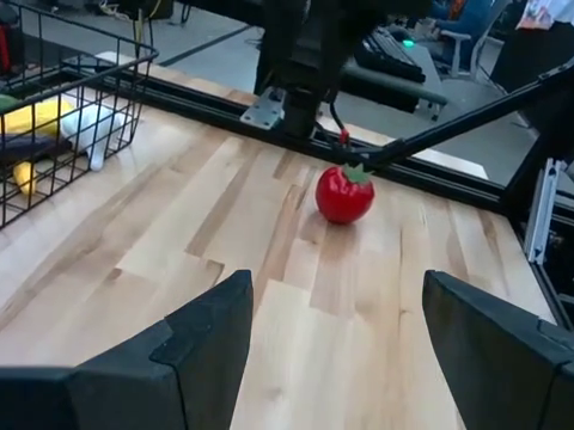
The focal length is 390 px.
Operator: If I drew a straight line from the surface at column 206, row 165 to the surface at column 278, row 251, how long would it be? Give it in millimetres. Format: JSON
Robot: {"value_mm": 176}
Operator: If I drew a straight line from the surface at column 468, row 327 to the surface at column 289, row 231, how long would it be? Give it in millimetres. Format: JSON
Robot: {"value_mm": 364}
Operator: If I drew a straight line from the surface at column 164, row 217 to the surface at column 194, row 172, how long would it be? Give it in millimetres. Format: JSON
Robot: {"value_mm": 100}
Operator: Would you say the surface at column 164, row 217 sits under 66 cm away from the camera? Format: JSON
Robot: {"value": true}
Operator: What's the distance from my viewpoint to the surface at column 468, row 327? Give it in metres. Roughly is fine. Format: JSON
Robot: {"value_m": 0.08}
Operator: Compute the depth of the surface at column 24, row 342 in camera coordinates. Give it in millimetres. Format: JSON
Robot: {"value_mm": 276}
